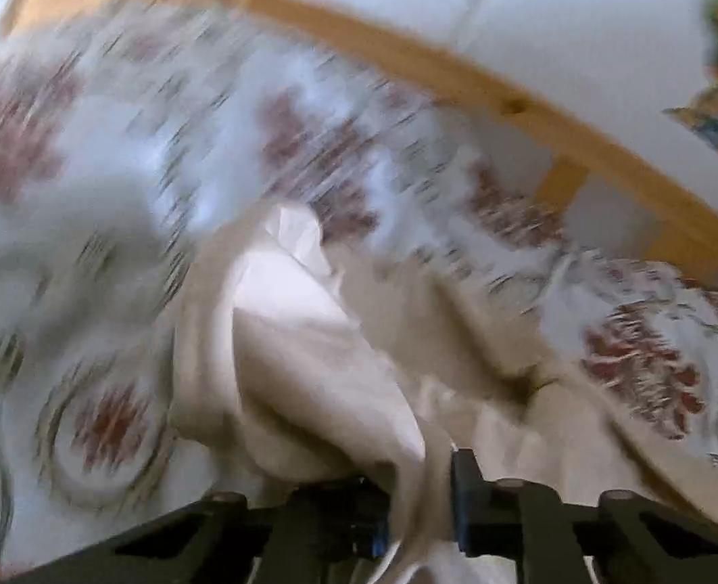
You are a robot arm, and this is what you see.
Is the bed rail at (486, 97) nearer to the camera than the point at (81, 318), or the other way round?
It looks like the point at (81, 318) is nearer.
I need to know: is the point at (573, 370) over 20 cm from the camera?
yes
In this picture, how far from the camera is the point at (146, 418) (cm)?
Maybe 21.1 cm.
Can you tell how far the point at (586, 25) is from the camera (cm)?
Close to 58.5 cm.
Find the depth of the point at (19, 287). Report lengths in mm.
195 mm.
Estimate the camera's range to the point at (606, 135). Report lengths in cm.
The point at (606, 135) sits about 60.0 cm away.
